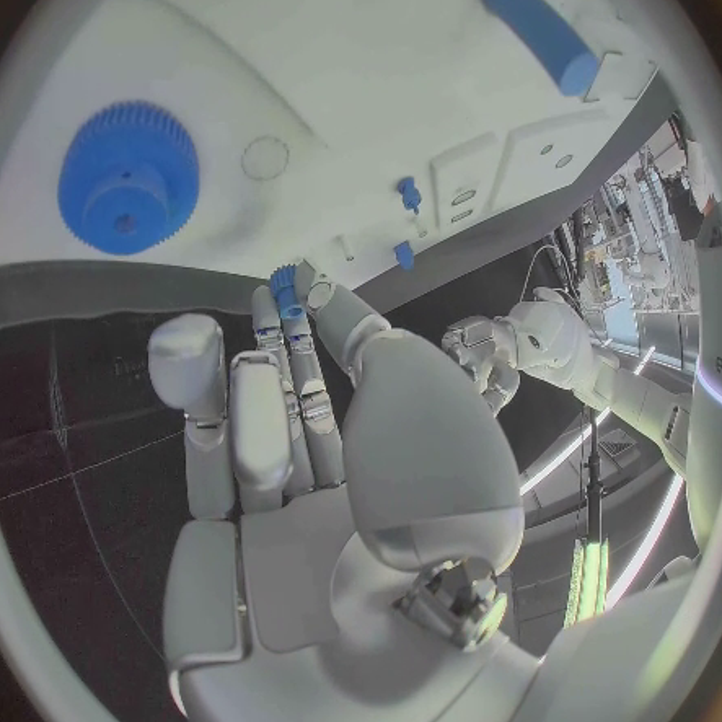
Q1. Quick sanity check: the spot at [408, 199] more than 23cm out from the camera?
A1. nope

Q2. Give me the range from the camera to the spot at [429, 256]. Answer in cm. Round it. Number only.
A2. 34

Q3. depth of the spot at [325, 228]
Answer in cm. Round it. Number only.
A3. 16

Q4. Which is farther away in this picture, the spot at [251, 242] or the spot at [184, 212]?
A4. spot at [251, 242]

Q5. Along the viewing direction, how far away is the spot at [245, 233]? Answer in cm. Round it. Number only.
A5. 13

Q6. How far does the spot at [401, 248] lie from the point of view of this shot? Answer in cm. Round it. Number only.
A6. 25

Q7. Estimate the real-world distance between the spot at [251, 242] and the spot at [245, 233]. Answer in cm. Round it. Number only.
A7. 1

